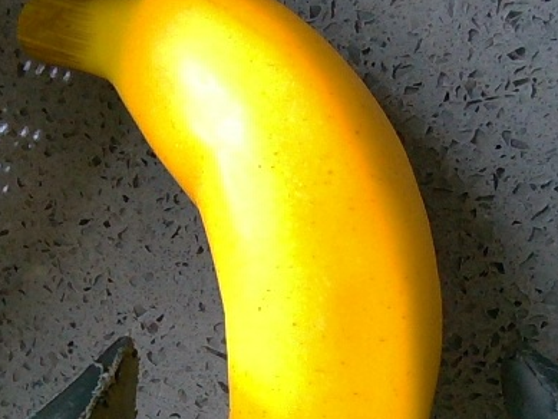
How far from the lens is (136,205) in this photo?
13.1 centimetres

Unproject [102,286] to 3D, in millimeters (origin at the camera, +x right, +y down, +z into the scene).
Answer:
(-42, 18, 134)

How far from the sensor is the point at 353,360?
82 mm

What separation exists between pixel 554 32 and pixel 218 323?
3.58 inches

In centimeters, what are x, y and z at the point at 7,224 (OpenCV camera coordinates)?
(-6.7, 0.4, 13.9)

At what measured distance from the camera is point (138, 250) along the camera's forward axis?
0.13 meters

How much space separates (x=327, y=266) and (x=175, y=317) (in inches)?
2.28

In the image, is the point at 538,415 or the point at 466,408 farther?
the point at 466,408

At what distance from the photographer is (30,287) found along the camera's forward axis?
138 millimetres

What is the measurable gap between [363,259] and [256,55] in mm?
36

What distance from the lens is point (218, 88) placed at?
9.2 centimetres

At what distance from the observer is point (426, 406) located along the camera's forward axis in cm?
8.5

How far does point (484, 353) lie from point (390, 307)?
4.4cm

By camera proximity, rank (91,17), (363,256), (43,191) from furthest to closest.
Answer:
(43,191)
(91,17)
(363,256)

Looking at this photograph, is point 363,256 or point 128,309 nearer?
point 363,256

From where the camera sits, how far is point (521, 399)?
0.09 meters

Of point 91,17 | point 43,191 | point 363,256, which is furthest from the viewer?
point 43,191

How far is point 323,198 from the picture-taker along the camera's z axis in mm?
85

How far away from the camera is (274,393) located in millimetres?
85

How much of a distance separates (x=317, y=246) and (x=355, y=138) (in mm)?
17

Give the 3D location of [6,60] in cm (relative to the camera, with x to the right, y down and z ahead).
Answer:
(-6.6, -3.6, 13.7)

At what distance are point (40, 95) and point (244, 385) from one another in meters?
0.09

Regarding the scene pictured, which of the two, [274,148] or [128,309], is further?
[128,309]
